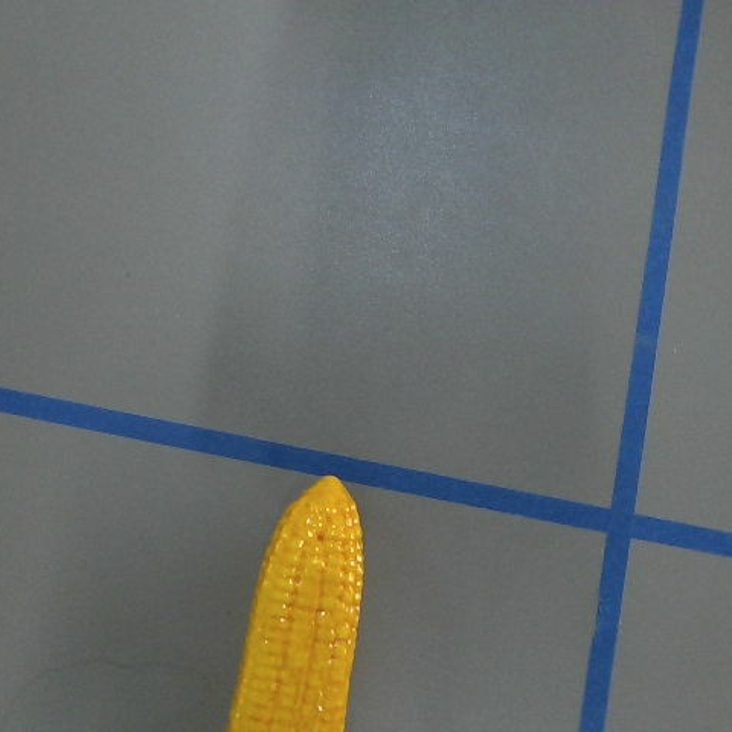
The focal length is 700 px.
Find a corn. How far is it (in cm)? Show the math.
Position in the image: (299, 654)
Endpoints: (254, 600), (358, 615)
Apparent size = √((358 - 254)² + (615 - 600)²) = 105 px
Actual size ≈ 3.8 cm
Depth = focal length × actual size / apparent size = 700 × 3.8 / 105 = 25.3 cm
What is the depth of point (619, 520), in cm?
29.2
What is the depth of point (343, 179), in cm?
30.9
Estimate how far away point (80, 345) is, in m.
0.296
